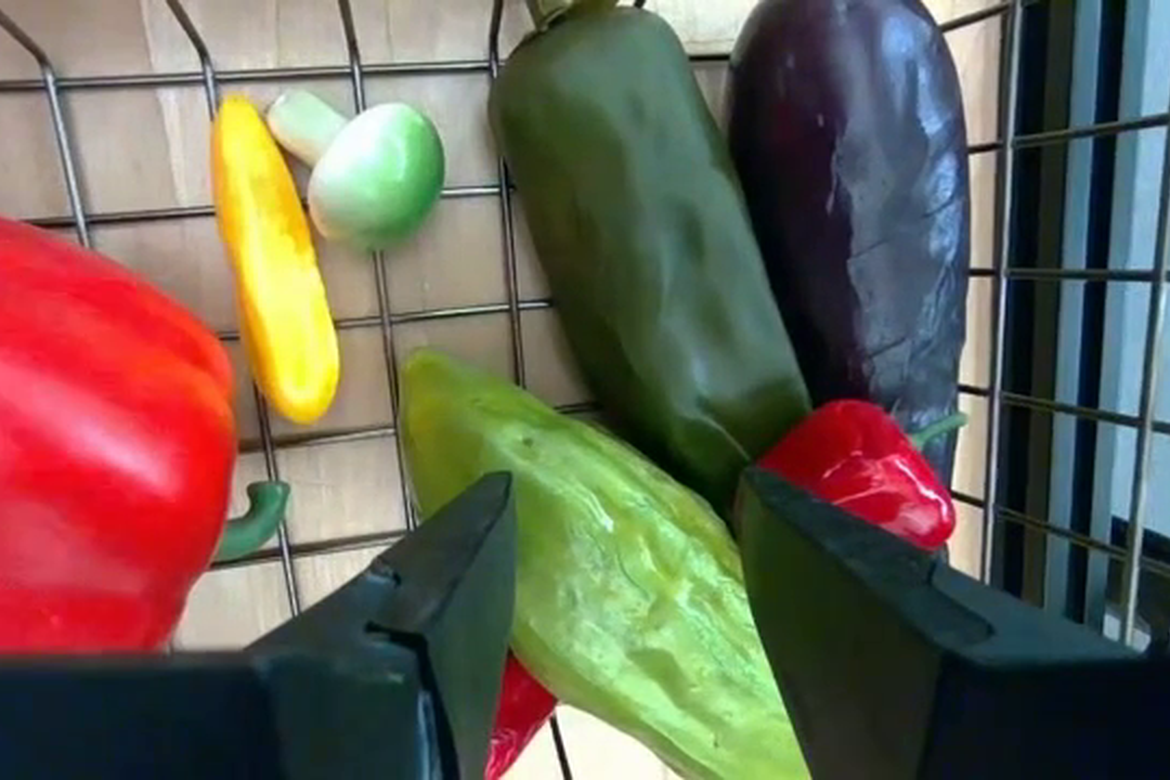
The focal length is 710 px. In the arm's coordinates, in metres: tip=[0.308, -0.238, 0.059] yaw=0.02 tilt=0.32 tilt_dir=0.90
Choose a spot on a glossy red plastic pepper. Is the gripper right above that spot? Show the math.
Glossy red plastic pepper: at (9, 434)
Spot straight below the gripper: (587, 483)
Gap right in the image ~ -0.080 m
Gap up in the image ~ 0.016 m
Image right, in the arm's axes = (cos(yaw), sin(yaw)) = (cos(0.02), sin(0.02)) = (1.000, 0.020)
Image up, in the arm's axes = (-sin(yaw), cos(yaw)) = (-0.020, 1.000)
Move = gap right * image right + gap up * image up = -0.080 * (1.000, 0.020) + 0.016 * (-0.020, 1.000) = (-0.080, 0.014) m
Target = tip + move = (0.308, -0.238) + (-0.080, 0.014) = (0.228, -0.224) m
Length of the move = sqrt((-0.080)**2 + 0.014**2) = 0.081 m
Lined up (within 0.02 m)? 0.081 >= 0.02, so no
